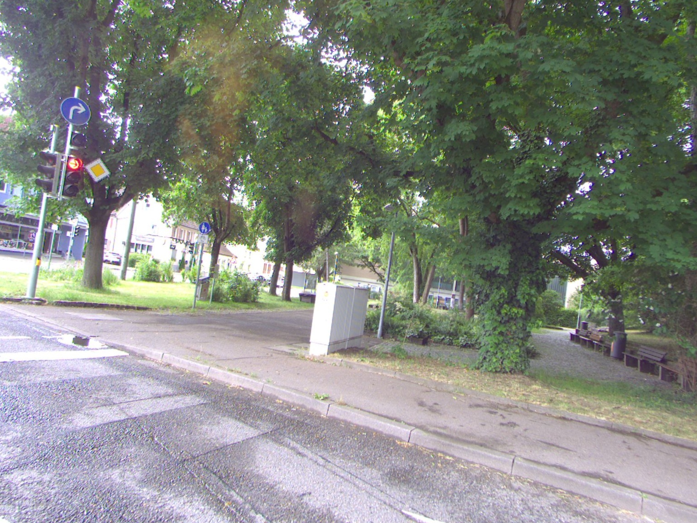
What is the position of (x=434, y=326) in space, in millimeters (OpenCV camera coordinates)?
(3078, 2203, 15873)

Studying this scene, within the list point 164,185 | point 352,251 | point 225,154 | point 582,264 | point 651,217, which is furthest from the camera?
point 352,251

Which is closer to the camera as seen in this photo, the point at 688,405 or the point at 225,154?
the point at 688,405

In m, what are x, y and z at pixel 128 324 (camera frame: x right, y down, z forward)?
(-4.80, 1.32, 9.89)

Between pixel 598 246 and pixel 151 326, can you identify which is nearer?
pixel 598 246

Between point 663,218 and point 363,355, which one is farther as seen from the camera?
point 363,355

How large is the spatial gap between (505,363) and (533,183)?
12.0 ft

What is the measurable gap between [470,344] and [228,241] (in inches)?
870

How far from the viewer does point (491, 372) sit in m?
8.29

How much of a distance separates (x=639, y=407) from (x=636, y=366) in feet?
32.4

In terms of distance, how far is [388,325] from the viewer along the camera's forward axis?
14.7 metres

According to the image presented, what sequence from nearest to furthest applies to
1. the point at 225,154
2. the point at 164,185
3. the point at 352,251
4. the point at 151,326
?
the point at 151,326
the point at 225,154
the point at 164,185
the point at 352,251

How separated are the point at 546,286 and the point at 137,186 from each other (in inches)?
509

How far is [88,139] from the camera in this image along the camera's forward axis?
50.1ft

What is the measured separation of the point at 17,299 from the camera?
10.3m

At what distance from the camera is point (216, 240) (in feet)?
101

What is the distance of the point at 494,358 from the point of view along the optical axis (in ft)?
27.7

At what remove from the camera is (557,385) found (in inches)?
329

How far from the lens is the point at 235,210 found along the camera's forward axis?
30961 millimetres

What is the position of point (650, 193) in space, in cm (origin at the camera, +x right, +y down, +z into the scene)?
(423, -92, 626)

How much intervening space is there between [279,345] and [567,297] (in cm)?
6275

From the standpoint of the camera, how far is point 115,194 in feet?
50.1

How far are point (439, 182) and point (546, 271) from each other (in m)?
2.63
